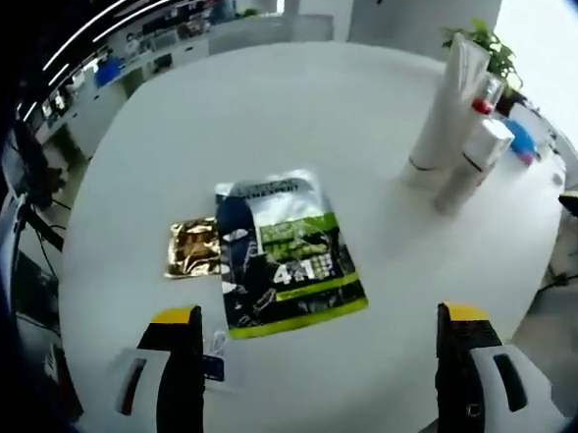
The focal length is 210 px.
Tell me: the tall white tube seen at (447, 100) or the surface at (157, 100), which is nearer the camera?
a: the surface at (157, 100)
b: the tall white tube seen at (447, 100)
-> b: the tall white tube seen at (447, 100)
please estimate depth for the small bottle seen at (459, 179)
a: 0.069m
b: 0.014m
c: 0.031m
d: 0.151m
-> d: 0.151m
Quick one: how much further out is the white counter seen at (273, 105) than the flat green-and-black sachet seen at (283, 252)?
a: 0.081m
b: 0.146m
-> b: 0.146m
